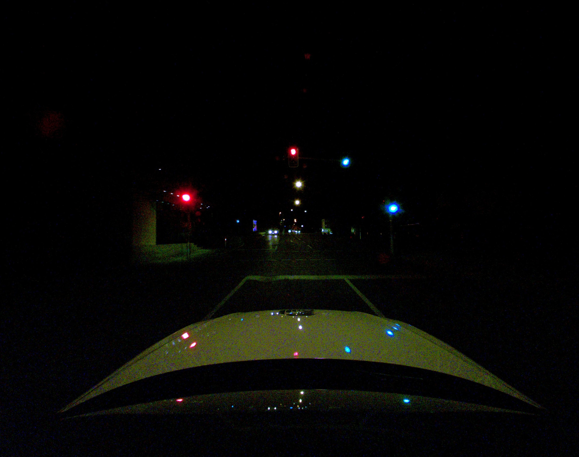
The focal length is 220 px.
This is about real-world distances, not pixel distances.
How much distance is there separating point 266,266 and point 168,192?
5822 mm

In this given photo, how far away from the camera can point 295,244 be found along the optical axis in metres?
20.0

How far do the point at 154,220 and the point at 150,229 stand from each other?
513mm

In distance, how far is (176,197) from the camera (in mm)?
11197

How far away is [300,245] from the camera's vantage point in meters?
19.1

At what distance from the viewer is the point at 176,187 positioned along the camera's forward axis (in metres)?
12.4

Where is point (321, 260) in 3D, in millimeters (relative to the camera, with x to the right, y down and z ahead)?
(1264, 1524, 9958)

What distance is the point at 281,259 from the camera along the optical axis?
10563mm

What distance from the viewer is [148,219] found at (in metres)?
9.97

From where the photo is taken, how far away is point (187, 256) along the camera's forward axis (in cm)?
1062

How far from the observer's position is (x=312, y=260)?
10009 millimetres

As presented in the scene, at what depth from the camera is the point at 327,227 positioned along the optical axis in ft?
114

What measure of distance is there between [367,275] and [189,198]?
904 cm

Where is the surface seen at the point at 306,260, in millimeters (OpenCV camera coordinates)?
(598, 1536, 10285)

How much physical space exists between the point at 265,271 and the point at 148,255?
6.17m

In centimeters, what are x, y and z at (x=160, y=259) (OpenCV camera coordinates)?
(-619, 150, 1008)

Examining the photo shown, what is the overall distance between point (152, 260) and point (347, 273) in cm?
878
